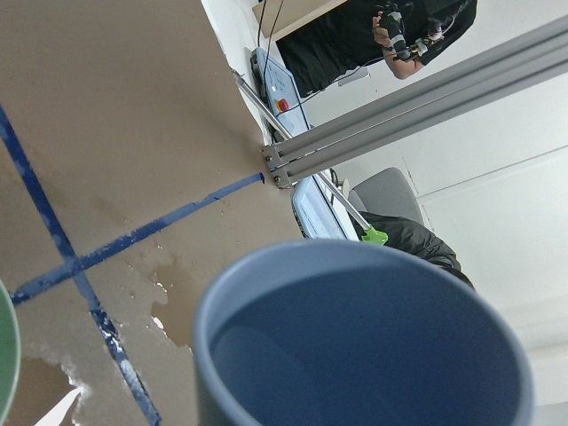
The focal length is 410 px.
How far from the cup at (355,337) is the spot at (434,202)? Answer in a sentence. -> Measured in 3D, the distance from the spot at (434,202) to the cup at (355,337) is 98.0 inches.
checking depth order, the cup at (355,337) or the spot at (147,142) nearer the camera? Answer in a sentence. -> For the cup at (355,337) versus the spot at (147,142), closer to the camera is the cup at (355,337).
Depth reading at the spot at (278,375)? Answer in a sentence. -> Along the camera's viewing axis, the spot at (278,375) is 6.1 inches out.
Give me the depth of the spot at (434,202). Answer in a sentence. -> The range from the camera to the spot at (434,202) is 97.6 inches.
The spot at (44,311) is how far from the camera? Answer in a sentence. -> Measured from the camera, the spot at (44,311) is 9.8 inches away.
Depth reading at the spot at (76,164)? Answer in a sentence. -> The camera sees the spot at (76,164) at a depth of 12.2 inches.
Judge whether the spot at (500,367) lies more than 8 inches away from the camera. -> No
